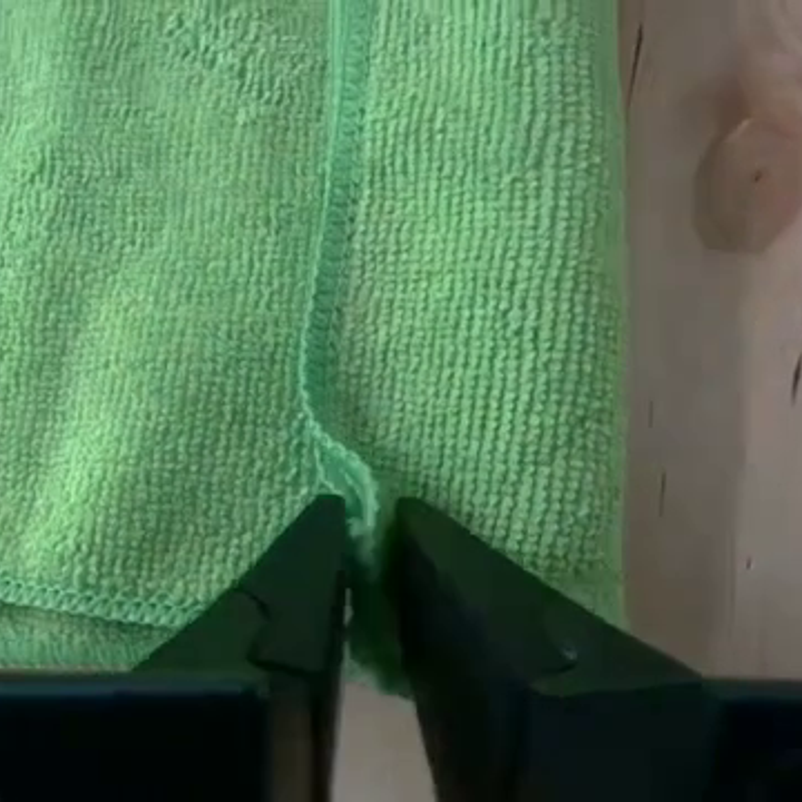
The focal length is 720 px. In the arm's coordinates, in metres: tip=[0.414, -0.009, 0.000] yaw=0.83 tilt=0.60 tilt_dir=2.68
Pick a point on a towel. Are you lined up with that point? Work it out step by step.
Towel: pixel (83, 275)
Going straight down, the gripper lands at: (386, 534)
Gap right in the image ≈ -0.052 m
Gap up in the image ≈ 0.046 m
Image right, in the arm's axes = (cos(yaw), sin(yaw)) = (cos(0.83), sin(0.83)) = (0.675, 0.738)
Image up, in the arm's axes = (-sin(yaw), cos(yaw)) = (-0.738, 0.675)
Move = gap right × image right + gap up × image up = -0.052 × (0.675, 0.738) + 0.046 × (-0.738, 0.675) = (-0.069, -0.007) m
New position = tip + move = (0.414, -0.009) + (-0.069, -0.007) = (0.345, -0.016) m
Distance to move = √((-0.069)² + (-0.007)²) = 0.069 m
Lined up (within 0.02 m)? 0.069 ≥ 0.02, so no
